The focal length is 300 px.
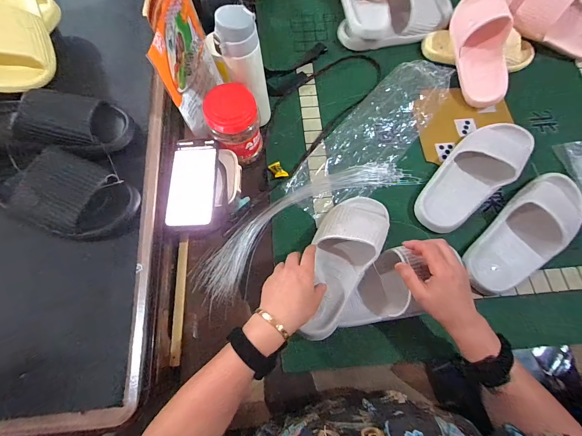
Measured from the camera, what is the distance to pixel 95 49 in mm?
544

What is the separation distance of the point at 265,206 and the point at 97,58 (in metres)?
0.403

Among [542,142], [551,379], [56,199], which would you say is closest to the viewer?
[56,199]

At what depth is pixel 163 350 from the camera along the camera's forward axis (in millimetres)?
451

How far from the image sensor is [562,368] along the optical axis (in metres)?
0.478

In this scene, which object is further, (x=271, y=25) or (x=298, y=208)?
(x=271, y=25)

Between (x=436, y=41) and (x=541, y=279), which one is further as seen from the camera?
(x=436, y=41)

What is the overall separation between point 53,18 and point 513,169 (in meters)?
0.860

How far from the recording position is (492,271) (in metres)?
0.526

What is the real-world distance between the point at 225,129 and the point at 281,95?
0.705ft

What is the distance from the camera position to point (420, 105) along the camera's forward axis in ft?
2.108

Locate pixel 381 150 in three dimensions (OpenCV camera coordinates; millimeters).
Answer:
(186, -137, 611)

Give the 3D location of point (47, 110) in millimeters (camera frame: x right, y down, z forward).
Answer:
(-336, -148, 412)

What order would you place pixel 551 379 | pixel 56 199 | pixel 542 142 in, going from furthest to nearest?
pixel 542 142 > pixel 551 379 > pixel 56 199

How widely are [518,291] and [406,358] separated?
0.243 meters

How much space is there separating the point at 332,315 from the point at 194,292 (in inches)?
9.32

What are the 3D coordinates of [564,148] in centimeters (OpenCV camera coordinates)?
(56.8, -14.5, 62.1)

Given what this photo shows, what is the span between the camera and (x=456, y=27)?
0.649m

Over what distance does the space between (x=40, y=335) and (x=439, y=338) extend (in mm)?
590

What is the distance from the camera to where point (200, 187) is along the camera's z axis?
49.2 cm

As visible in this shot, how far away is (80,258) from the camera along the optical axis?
0.460 metres

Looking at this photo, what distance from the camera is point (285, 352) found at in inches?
18.95

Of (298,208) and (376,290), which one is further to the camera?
(298,208)
